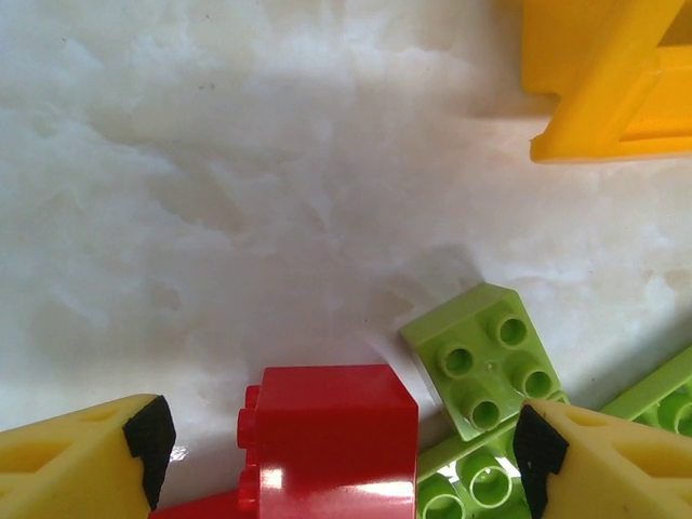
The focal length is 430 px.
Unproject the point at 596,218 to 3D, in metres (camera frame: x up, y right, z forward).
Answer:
(0.014, 0.082, 0.135)

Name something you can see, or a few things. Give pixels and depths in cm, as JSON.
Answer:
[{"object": "counter", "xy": [216, 216], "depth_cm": 12.3}, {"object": "red brick", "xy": [330, 433], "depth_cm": 9.8}]

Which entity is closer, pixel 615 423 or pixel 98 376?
pixel 615 423

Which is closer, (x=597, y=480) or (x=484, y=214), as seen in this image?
(x=597, y=480)

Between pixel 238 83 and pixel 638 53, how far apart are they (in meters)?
0.096

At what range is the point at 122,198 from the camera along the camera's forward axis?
0.395 feet

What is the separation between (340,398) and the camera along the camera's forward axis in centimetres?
10.4

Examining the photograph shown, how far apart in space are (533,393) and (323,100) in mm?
102

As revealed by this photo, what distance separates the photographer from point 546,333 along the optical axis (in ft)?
0.446

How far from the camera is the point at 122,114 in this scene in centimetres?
11.9

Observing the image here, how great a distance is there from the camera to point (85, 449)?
6.6 centimetres

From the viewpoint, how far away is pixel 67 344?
122 mm

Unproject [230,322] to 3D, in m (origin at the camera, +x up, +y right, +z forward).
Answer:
(-0.018, -0.032, 0.126)

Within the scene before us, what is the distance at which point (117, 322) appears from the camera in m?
0.123

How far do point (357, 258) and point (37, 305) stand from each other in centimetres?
9.3

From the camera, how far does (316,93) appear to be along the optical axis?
0.123 meters

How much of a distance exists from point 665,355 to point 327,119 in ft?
0.443

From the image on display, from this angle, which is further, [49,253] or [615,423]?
[49,253]
